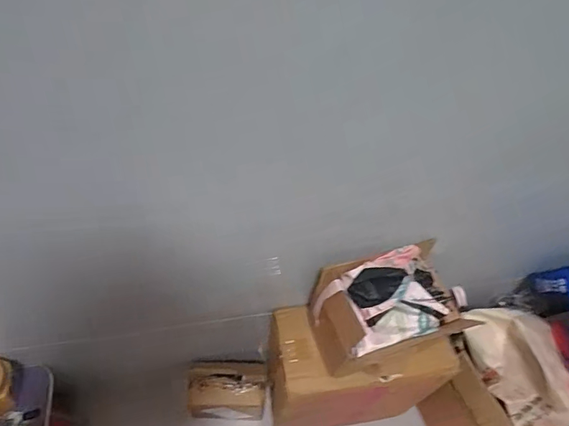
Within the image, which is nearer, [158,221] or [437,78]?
[437,78]

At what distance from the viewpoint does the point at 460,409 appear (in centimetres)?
100.8

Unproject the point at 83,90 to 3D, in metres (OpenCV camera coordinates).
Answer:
(-0.172, -0.105, 0.367)

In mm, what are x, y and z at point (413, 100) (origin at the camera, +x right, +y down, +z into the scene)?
(153, -135, 509)

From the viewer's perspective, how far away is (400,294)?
71.5cm

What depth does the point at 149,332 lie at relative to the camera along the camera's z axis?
0.890 metres

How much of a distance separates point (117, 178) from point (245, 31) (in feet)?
0.879

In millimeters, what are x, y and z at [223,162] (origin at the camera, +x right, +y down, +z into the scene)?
(-73, -61, 514)

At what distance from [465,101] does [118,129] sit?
0.415 meters

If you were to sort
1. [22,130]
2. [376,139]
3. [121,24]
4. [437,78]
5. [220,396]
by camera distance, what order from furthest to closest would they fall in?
1. [220,396]
2. [376,139]
3. [437,78]
4. [22,130]
5. [121,24]

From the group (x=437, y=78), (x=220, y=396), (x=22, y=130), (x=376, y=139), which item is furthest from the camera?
(x=220, y=396)

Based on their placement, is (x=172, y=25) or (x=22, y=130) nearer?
(x=172, y=25)

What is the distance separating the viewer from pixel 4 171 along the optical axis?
0.468 metres

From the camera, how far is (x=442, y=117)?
54.8cm

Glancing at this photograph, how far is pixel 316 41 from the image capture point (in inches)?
14.64

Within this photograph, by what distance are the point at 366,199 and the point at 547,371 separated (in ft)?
1.692

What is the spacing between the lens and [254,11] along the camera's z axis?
0.966 ft

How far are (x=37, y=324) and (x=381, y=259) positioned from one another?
635 mm

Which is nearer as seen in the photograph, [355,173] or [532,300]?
[355,173]

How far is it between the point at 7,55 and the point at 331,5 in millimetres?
247

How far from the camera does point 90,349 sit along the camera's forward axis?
90.0 cm

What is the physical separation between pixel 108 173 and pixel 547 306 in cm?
101.0

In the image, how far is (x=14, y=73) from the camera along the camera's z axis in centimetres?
34.1
